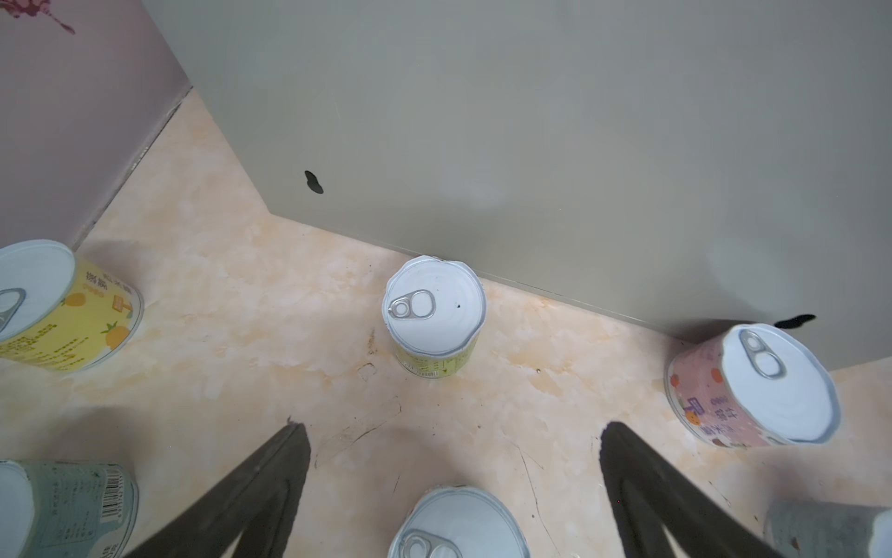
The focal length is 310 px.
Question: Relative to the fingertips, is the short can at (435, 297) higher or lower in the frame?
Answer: Higher.

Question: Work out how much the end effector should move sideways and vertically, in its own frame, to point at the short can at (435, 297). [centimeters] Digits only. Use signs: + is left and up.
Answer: (0.9, -3.3)

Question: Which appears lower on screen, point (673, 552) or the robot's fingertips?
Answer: Point (673, 552).

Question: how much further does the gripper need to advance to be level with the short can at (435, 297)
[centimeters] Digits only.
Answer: 13.1

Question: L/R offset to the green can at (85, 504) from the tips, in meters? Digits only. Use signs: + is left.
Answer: 0.210

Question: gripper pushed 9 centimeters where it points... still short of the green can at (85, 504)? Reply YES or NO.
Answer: NO.

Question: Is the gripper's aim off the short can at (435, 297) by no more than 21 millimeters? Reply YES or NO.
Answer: NO.

